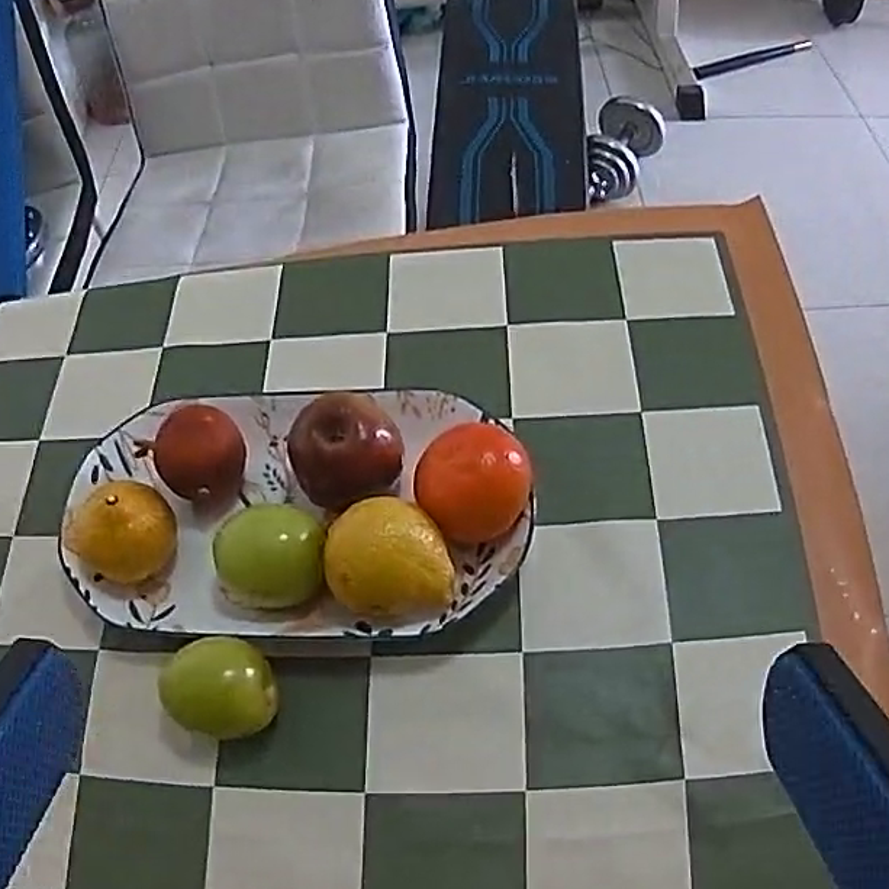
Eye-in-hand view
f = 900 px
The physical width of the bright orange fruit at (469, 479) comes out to 5.9 cm.
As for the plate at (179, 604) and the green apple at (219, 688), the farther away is the plate.
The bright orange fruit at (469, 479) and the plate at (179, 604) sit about 17.8 cm from each other.
